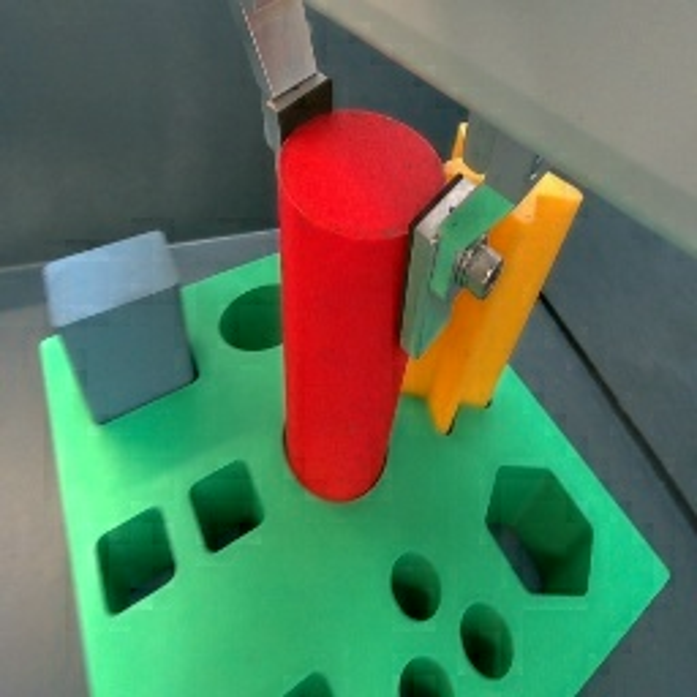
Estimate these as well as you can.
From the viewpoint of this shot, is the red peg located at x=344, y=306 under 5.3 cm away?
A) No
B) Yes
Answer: A)
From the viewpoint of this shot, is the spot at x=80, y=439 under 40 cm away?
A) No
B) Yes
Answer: B)
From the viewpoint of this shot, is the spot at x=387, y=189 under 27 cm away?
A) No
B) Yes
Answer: B)
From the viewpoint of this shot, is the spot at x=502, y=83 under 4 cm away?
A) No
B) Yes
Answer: A)
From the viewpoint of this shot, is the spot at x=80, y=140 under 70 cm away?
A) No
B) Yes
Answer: B)
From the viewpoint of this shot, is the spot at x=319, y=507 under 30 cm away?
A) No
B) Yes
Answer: B)
